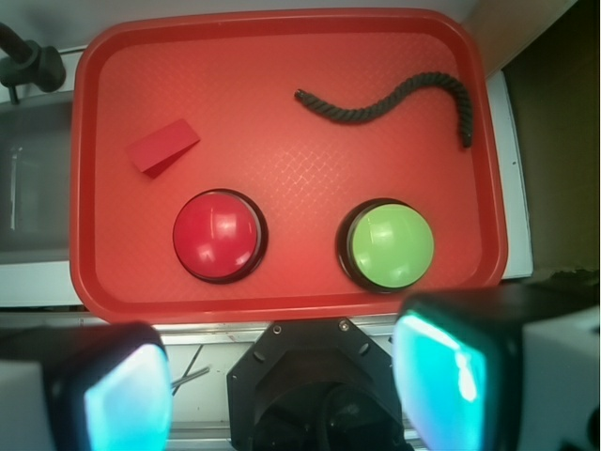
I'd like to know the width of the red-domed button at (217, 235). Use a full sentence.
From the image, the width of the red-domed button at (217, 235) is estimated at 82 mm.
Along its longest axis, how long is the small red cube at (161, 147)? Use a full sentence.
Judging from the image, the small red cube at (161, 147) is about 66 mm long.
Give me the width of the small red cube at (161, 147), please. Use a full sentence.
The physical width of the small red cube at (161, 147) comes out to 34 mm.
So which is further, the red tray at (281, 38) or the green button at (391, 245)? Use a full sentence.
In terms of distance to the camera, between the red tray at (281, 38) and the green button at (391, 245) the larger belongs to the red tray.
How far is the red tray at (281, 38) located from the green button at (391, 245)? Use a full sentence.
distance from the red tray at (281, 38) to the green button at (391, 245) is roughly 237 mm
